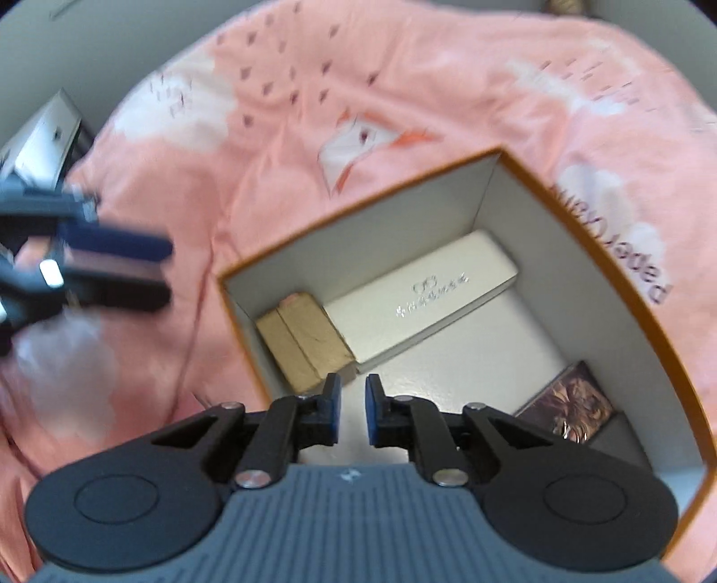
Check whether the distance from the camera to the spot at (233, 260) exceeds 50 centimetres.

no

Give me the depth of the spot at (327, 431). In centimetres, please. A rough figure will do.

Depth: 9 centimetres.

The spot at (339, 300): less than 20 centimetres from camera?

no

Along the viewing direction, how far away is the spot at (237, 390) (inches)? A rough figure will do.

Maybe 11 inches.

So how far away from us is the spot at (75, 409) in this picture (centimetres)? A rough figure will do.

Its depth is about 21 centimetres.

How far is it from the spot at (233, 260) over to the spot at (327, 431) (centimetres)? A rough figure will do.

Just about 27 centimetres.

